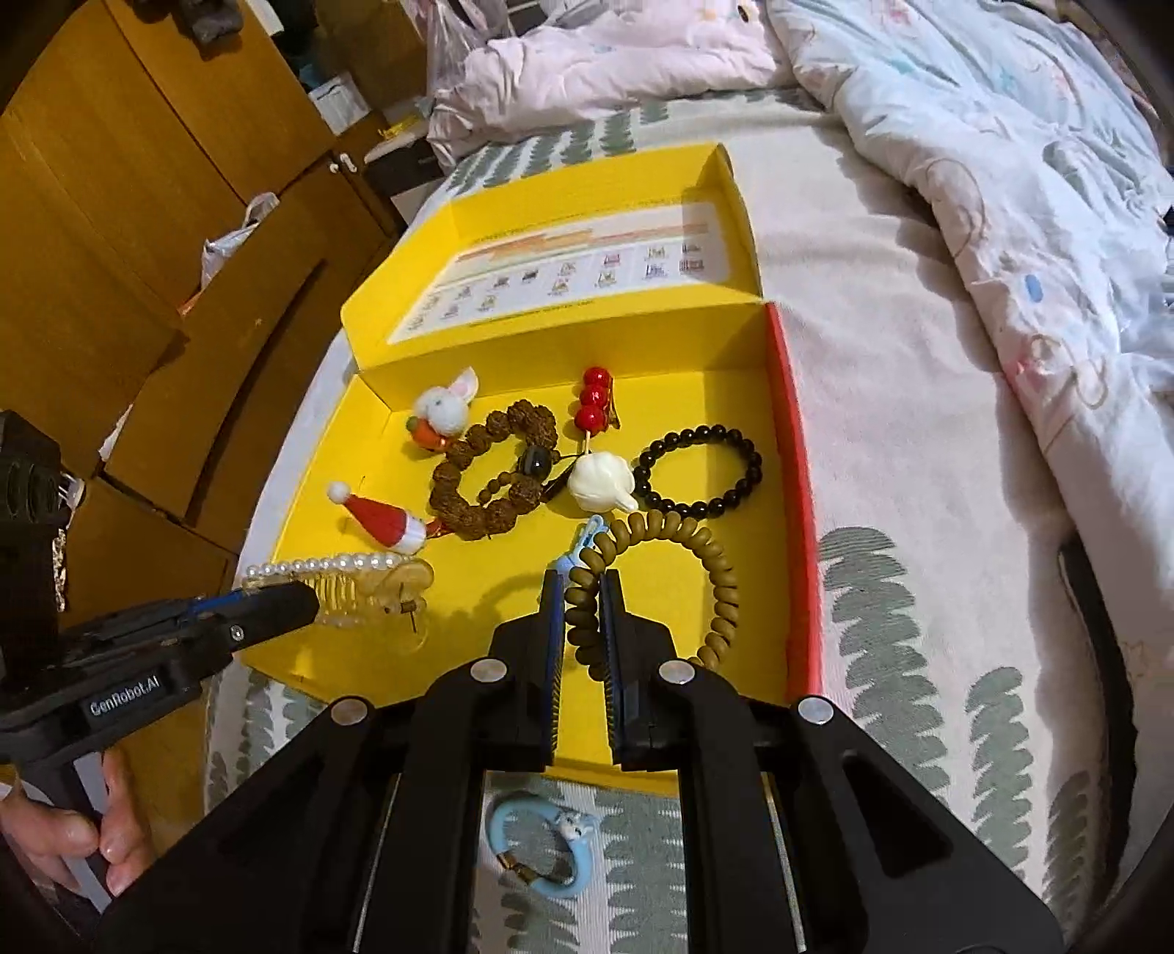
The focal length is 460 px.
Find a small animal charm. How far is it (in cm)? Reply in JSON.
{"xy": [438, 419], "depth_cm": 30.9}
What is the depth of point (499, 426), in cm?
30.7
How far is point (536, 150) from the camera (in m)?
0.61
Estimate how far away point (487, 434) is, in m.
0.31
